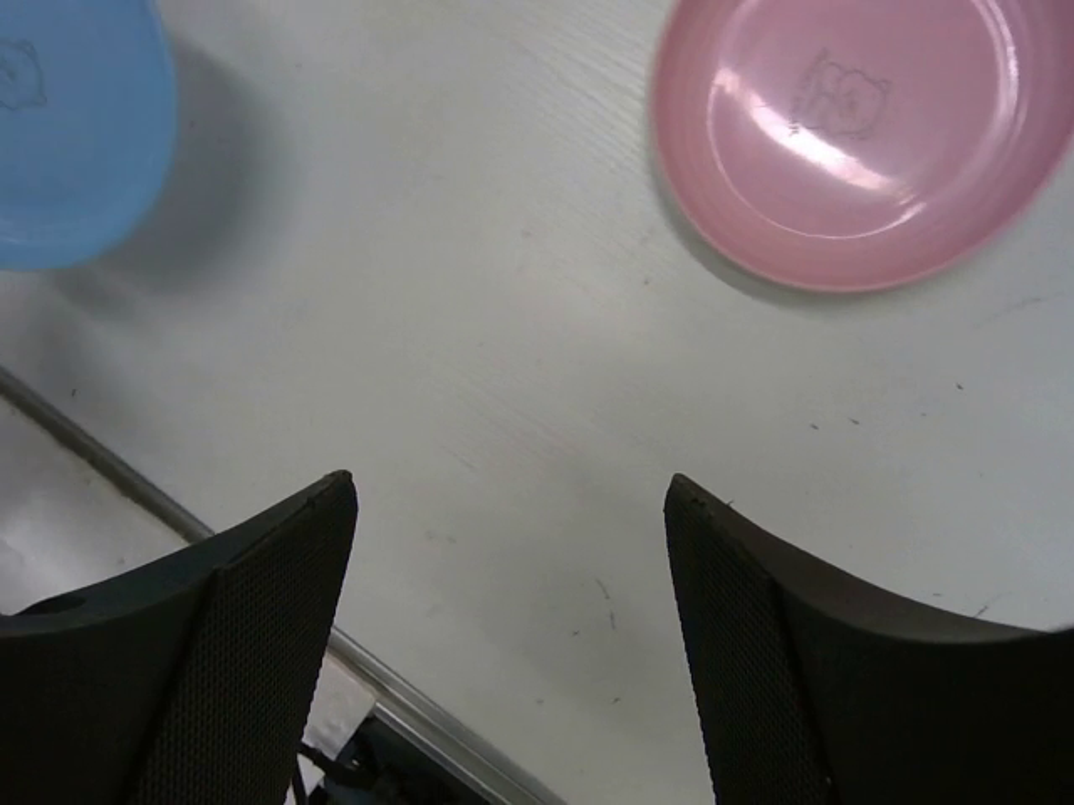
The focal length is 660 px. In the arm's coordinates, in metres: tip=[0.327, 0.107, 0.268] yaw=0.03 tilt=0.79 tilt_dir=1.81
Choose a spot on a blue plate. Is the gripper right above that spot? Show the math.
Blue plate: at (67, 135)
Spot straight below the gripper: (613, 392)
Error right in the image ~ -0.279 m
Error up in the image ~ 0.136 m
Image right, in the arm's axes = (cos(yaw), sin(yaw)) = (cos(0.03), sin(0.03)) = (1.000, 0.030)
Image up, in the arm's axes = (-sin(yaw), cos(yaw)) = (-0.030, 1.000)
Move = error right * image right + error up * image up = -0.279 * (1.000, 0.030) + 0.136 * (-0.030, 1.000) = (-0.283, 0.128) m
Target = tip + move = (0.327, 0.107) + (-0.283, 0.128) = (0.044, 0.235) m
Distance to move = sqrt((-0.283)**2 + 0.128**2) = 0.311 m
Lined up (within 0.02 m)? 0.311 >= 0.02, so no
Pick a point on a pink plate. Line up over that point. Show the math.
Pink plate: at (856, 135)
Spot straight below the gripper: (613, 392)
Error right in the image ~ 0.127 m
Error up in the image ~ 0.144 m
Image right, in the arm's axes = (cos(yaw), sin(yaw)) = (cos(0.03), sin(0.03)) = (1.000, 0.030)
Image up, in the arm's axes = (-sin(yaw), cos(yaw)) = (-0.030, 1.000)
Move = error right * image right + error up * image up = 0.127 * (1.000, 0.030) + 0.144 * (-0.030, 1.000) = (0.123, 0.148) m
Target = tip + move = (0.327, 0.107) + (0.123, 0.148) = (0.450, 0.255) m
Distance to move = sqrt(0.123**2 + 0.148**2) = 0.192 m
Lined up before moving (within 0.02 m)? 0.192 >= 0.02, so no
